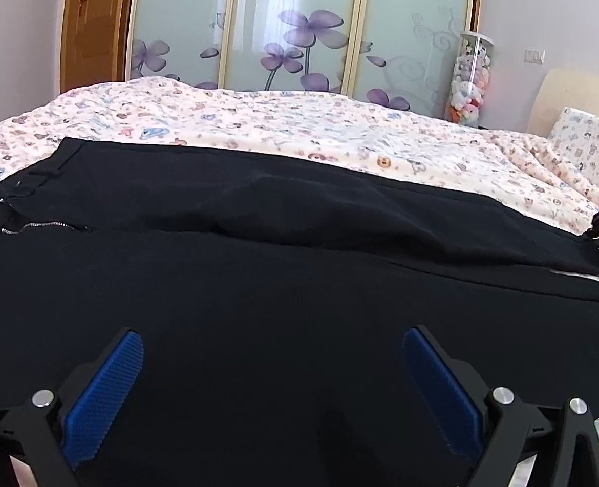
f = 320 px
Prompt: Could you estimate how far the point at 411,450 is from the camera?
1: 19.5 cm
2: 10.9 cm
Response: 2

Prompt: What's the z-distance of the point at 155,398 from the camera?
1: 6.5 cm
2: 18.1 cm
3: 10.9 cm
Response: 3

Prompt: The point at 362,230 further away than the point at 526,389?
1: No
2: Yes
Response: 2

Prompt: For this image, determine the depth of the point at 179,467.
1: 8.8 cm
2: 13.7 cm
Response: 1

